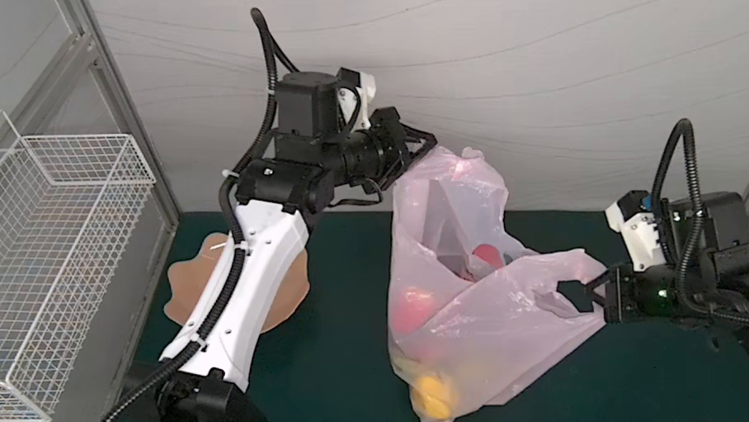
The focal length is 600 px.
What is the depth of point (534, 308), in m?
0.793
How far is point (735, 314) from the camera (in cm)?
52.4
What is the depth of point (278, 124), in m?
0.626
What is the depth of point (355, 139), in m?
0.703
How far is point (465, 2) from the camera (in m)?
0.934
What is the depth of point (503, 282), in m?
0.789
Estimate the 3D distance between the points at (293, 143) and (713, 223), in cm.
42.2
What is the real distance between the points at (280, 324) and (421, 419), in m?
0.282
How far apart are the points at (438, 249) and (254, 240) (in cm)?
46.6
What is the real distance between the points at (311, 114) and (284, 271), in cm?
16.3
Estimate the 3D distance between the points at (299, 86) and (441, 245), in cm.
42.8
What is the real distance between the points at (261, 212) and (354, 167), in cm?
15.5
